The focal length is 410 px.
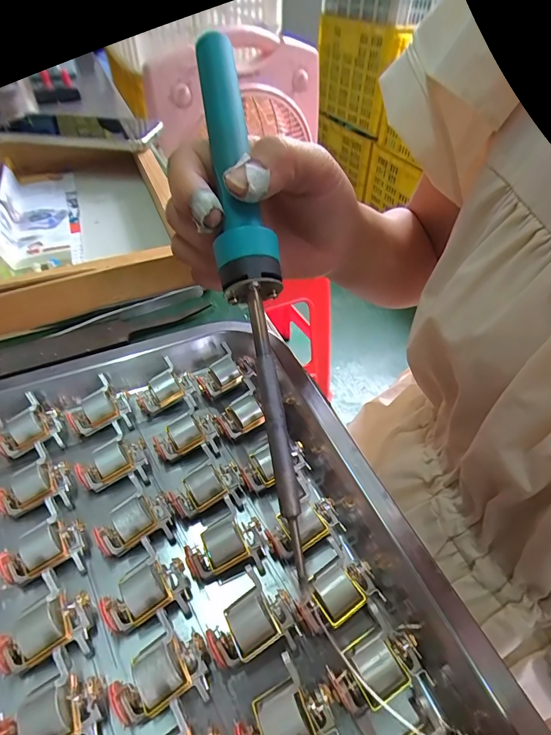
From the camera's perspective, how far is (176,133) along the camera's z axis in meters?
0.66

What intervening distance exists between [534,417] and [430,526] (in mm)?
153

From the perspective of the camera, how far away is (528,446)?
191 mm

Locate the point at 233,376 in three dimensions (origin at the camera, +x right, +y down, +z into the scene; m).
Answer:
(-0.025, 0.005, 0.241)

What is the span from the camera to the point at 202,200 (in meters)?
0.17

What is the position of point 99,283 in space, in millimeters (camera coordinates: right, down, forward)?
(-121, -58, 282)

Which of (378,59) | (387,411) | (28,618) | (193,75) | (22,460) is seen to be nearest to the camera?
(28,618)

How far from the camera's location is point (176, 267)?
11.55 inches

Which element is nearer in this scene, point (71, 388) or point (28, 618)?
point (28, 618)

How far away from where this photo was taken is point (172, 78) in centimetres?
62.4

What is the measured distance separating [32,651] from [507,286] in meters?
0.25

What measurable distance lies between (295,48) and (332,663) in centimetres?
85.0

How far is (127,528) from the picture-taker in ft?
0.58

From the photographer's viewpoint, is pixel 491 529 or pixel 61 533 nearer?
pixel 61 533

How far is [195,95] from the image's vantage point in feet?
2.22

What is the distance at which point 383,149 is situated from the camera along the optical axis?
5.788 feet

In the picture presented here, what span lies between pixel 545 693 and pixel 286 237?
1.053ft

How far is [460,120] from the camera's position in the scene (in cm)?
21.6

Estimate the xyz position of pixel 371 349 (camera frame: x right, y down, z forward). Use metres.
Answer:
(0.338, -0.064, 1.442)

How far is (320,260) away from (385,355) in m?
1.28

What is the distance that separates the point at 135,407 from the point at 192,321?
0.274 feet

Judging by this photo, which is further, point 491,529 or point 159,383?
point 491,529

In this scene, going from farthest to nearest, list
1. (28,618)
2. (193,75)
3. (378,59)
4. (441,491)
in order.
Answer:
1. (378,59)
2. (193,75)
3. (441,491)
4. (28,618)
